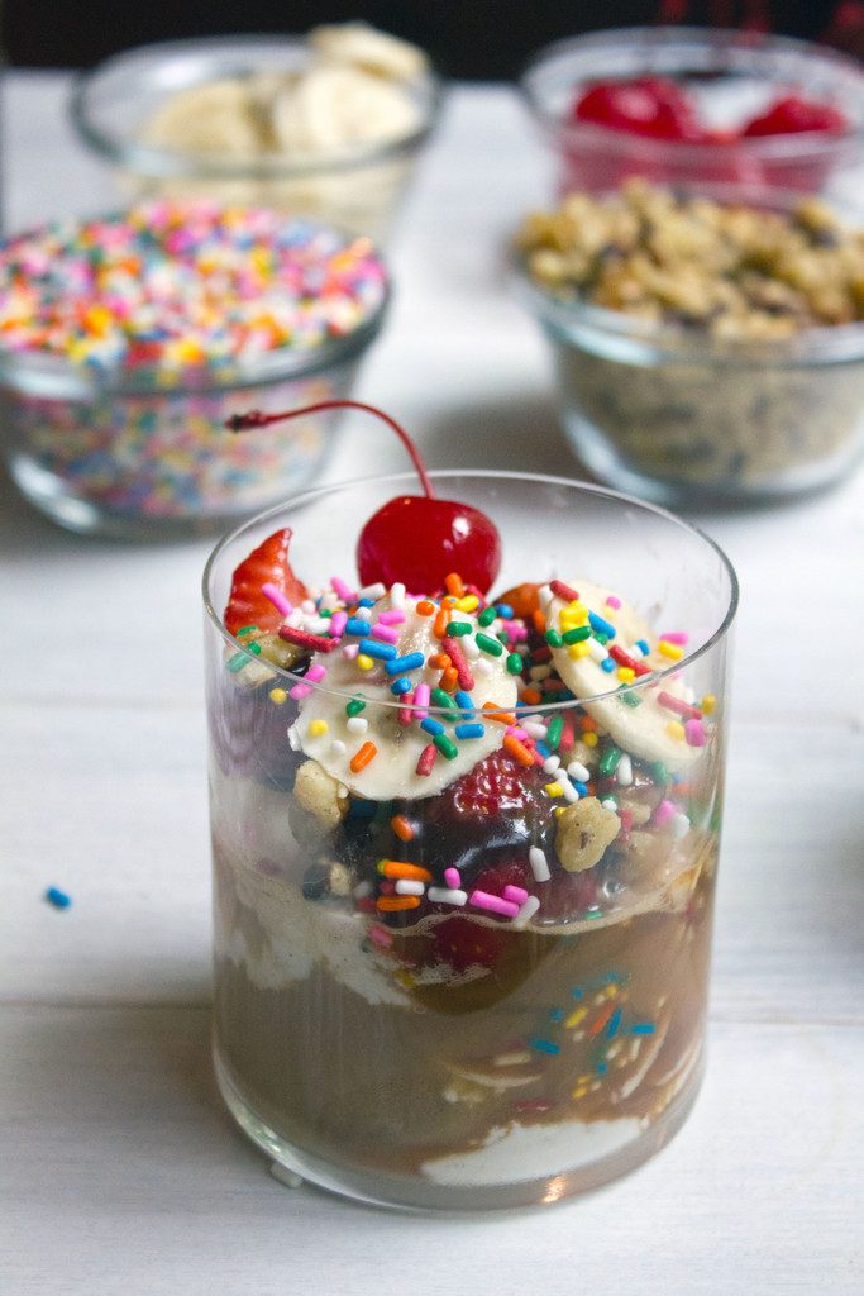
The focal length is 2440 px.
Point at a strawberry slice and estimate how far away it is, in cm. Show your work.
Pixel: (258, 577)
Edges: (234, 634), (289, 528)
Span in the image = √((289 - 234)² + (634 - 528)²) = 119 px
Actual span ≈ 1.8 cm
Distance = focal length · actual span / span in the image = 2440 · 1.8 / 119 = 36.9 cm
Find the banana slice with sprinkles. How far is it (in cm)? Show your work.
Pixel: (410, 691)
Edges: (309, 756), (500, 644)
Span in the image = √((500 - 309)² + (756 - 644)²) = 221 px
Actual span ≈ 3.1 cm
Distance = focal length · actual span / span in the image = 2440 · 3.1 / 221 = 34.2 cm
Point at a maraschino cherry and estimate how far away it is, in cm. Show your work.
Pixel: (411, 523)
Edges: (251, 411), (488, 587)
Span in the image = √((488 - 251)² + (587 - 411)²) = 295 px
Actual span ≈ 4.7 cm
Distance = focal length · actual span / span in the image = 2440 · 4.7 / 295 = 38.9 cm
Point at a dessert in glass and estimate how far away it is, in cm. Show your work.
Pixel: (464, 830)
Edges: (450, 1206), (477, 475)
Span in the image = √((477 - 450)² + (1206 - 475)²) = 731 px
Actual span ≈ 10.5 cm
Distance = focal length · actual span / span in the image = 2440 · 10.5 / 731 = 35.0 cm
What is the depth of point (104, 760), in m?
0.467
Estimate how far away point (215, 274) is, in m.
0.570
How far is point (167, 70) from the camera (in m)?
0.726
